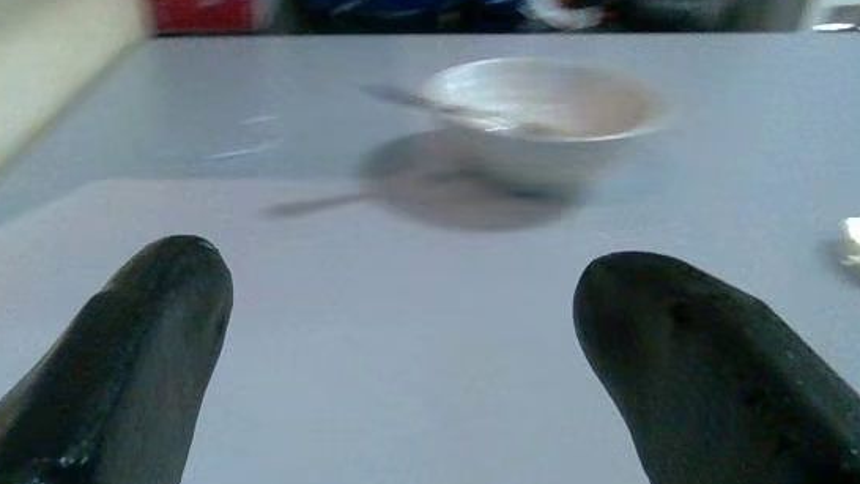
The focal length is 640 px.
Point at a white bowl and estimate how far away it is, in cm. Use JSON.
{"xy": [511, 134], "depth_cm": 37.9}
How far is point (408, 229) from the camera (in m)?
0.402
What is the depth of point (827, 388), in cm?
6.4
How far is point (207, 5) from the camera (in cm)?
84.0
